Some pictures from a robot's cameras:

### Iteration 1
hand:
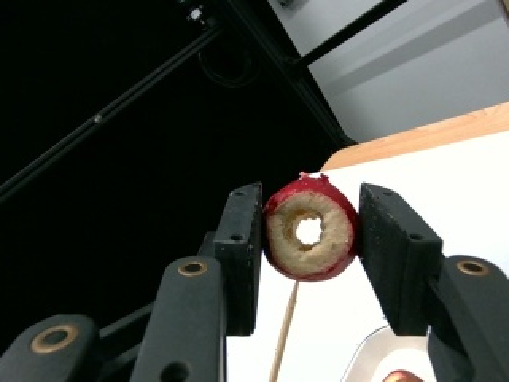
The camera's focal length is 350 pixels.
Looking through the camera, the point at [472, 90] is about 1.4m away.

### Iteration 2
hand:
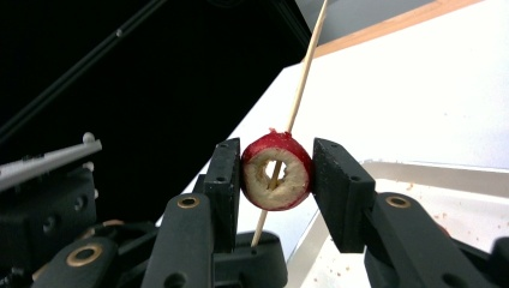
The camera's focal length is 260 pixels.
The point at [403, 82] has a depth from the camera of 0.3m.
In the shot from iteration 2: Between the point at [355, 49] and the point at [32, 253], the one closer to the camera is the point at [32, 253].
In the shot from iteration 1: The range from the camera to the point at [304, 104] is 1.5m.
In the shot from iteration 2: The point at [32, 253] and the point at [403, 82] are 0.3m apart.
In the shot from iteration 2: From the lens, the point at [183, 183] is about 1.2m away.
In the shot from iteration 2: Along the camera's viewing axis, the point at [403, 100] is 0.3m out.
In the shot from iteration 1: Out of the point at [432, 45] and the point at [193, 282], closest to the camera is the point at [193, 282].
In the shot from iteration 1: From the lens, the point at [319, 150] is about 1.6m away.
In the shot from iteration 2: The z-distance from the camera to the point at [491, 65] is 0.2m.
